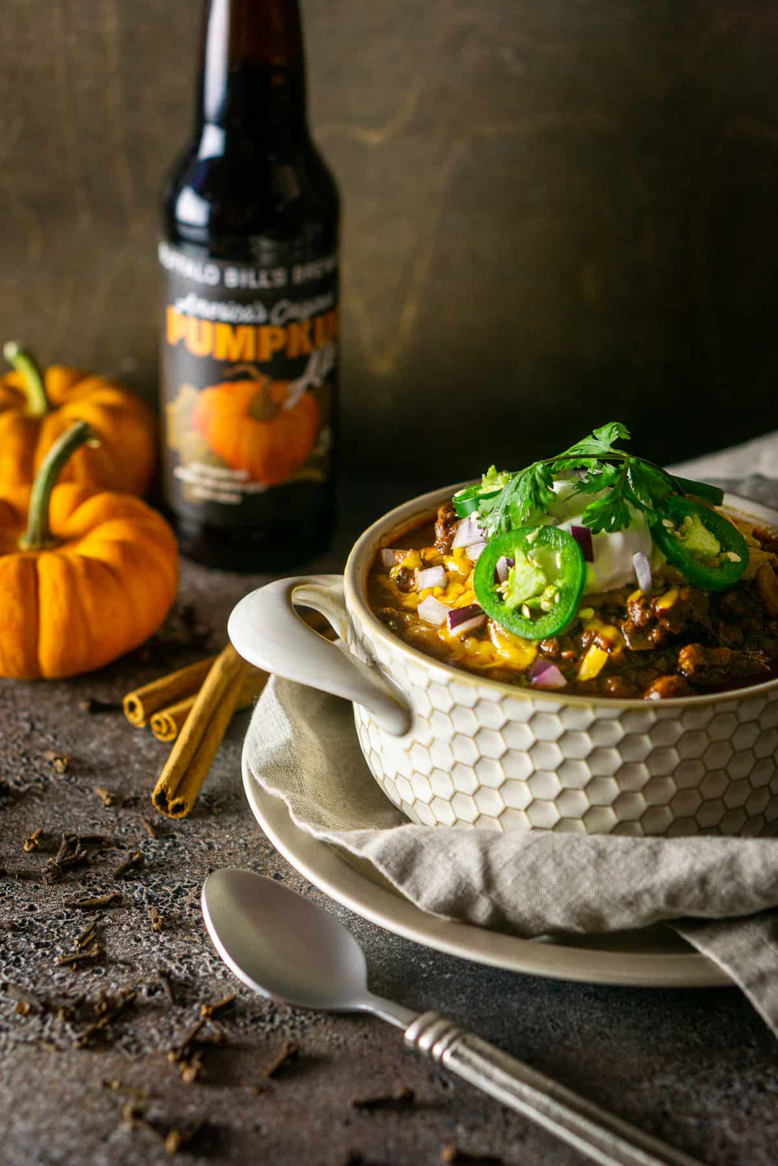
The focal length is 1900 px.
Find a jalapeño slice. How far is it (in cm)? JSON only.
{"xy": [532, 581], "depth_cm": 62.5}
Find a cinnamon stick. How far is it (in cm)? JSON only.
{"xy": [201, 736], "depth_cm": 74.2}
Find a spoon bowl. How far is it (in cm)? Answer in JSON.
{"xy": [288, 947], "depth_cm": 60.9}
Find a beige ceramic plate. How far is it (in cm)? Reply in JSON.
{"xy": [477, 941], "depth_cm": 58.4}
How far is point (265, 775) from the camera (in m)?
0.657
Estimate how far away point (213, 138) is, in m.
0.848
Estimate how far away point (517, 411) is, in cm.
104.3
